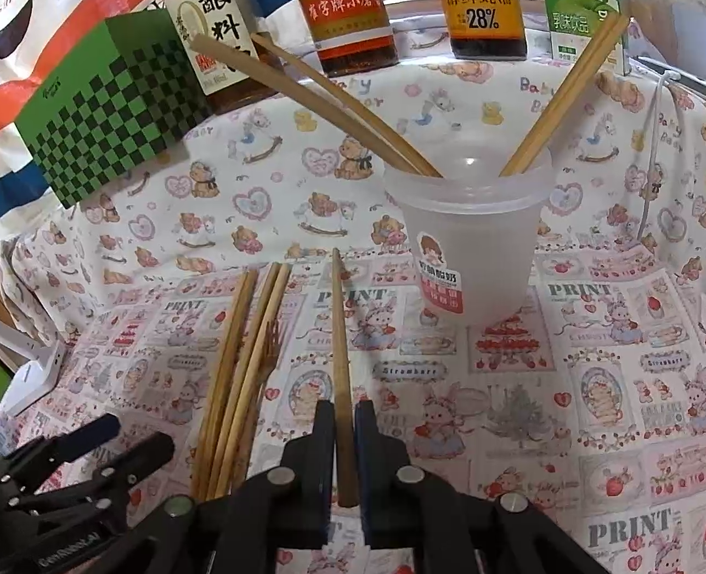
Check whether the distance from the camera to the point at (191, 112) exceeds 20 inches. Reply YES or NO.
NO

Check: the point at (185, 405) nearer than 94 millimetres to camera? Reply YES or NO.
NO

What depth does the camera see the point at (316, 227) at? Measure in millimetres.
About 289 millimetres from the camera.

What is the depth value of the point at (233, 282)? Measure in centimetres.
The point at (233, 282) sits about 31.1 centimetres away.

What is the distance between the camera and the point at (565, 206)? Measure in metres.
Roughly 0.236 metres.

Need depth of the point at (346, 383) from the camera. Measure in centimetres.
It's about 13.7 centimetres away.

